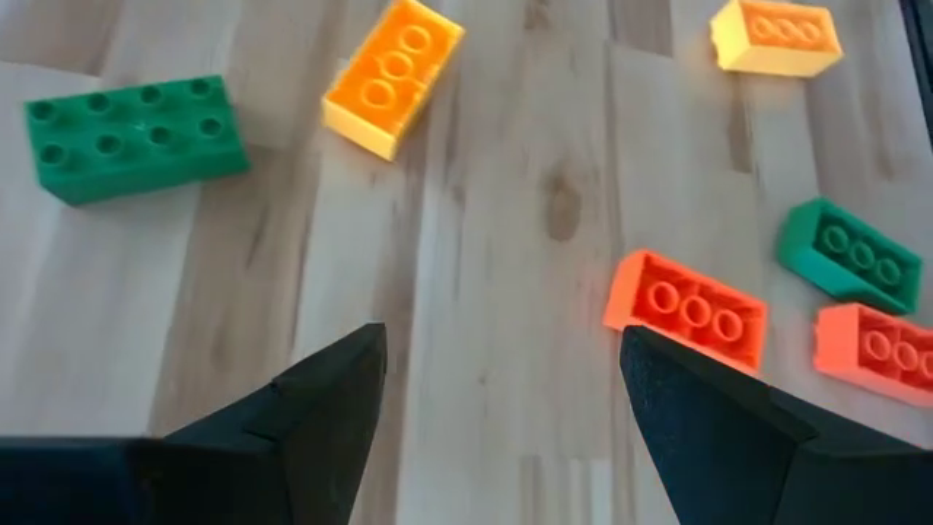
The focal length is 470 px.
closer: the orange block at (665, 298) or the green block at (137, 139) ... green block
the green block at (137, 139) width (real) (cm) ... 3.6
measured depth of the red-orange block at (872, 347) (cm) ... 21.9
